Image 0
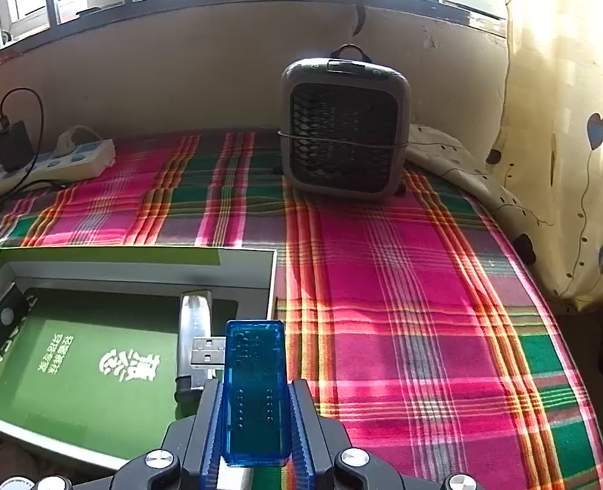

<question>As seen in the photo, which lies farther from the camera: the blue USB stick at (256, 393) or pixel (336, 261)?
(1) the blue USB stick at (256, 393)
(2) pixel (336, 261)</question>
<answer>2</answer>
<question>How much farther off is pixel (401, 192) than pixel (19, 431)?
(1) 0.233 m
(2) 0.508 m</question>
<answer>1</answer>
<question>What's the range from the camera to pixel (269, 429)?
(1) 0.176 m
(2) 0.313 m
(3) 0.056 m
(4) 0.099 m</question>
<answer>4</answer>
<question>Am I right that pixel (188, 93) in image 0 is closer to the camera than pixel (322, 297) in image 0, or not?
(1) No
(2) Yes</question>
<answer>1</answer>
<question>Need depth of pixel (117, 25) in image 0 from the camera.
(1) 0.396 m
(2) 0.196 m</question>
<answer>1</answer>
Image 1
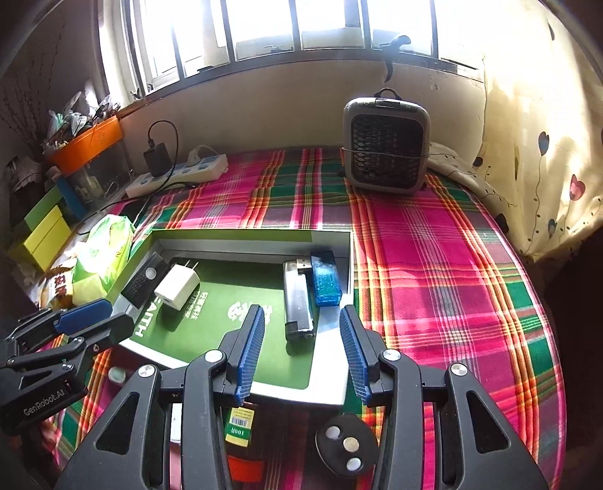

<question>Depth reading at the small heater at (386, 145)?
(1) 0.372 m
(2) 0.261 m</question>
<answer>2</answer>
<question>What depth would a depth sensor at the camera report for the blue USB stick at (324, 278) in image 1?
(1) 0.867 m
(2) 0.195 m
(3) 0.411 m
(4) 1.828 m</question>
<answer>2</answer>
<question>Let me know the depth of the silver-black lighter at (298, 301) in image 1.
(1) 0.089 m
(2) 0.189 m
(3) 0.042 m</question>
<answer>2</answer>
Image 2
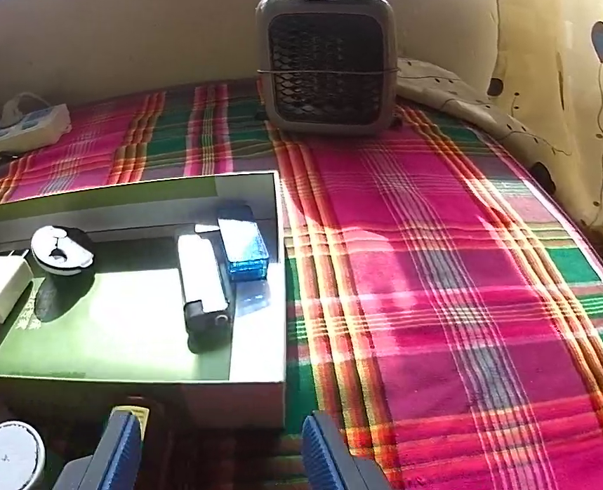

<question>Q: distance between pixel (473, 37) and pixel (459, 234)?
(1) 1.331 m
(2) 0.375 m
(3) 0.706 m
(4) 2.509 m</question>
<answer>2</answer>
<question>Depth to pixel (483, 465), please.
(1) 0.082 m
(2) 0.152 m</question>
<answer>2</answer>
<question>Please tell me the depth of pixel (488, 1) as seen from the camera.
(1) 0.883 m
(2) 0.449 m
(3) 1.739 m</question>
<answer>2</answer>
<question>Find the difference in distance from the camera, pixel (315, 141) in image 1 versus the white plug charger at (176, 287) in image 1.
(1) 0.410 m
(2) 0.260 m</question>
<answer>2</answer>
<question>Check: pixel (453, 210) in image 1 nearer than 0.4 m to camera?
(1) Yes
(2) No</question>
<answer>1</answer>
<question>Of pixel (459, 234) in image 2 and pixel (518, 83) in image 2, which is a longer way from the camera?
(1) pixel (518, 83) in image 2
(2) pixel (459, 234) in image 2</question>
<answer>1</answer>
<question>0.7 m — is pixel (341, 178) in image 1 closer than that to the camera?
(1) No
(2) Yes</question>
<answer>2</answer>
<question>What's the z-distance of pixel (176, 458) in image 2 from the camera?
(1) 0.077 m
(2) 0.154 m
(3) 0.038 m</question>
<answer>2</answer>
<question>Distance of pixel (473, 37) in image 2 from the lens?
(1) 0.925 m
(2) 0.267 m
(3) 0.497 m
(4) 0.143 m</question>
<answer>3</answer>
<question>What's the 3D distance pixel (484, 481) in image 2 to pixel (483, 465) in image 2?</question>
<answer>0.007 m</answer>
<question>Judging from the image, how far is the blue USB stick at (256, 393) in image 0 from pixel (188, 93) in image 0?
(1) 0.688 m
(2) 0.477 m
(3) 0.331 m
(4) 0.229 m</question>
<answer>2</answer>
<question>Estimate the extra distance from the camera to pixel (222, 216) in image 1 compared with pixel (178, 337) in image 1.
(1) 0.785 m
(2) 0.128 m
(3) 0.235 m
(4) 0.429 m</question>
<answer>2</answer>
